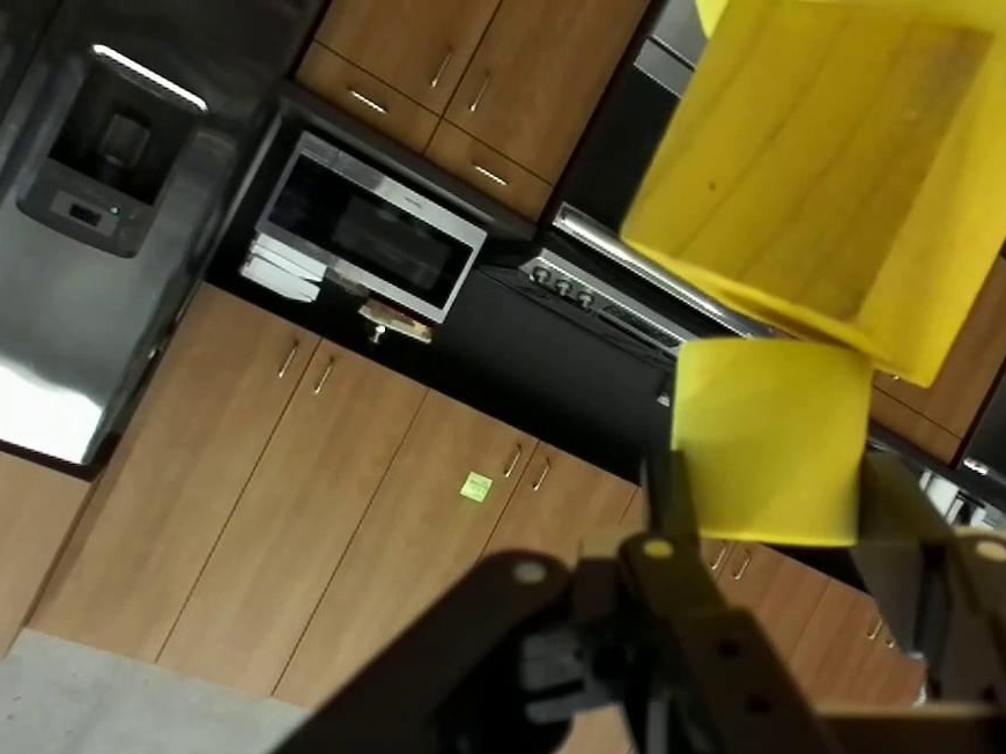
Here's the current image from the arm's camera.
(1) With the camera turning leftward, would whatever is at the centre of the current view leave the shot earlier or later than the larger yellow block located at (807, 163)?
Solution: later
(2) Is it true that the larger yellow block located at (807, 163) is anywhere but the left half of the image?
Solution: yes
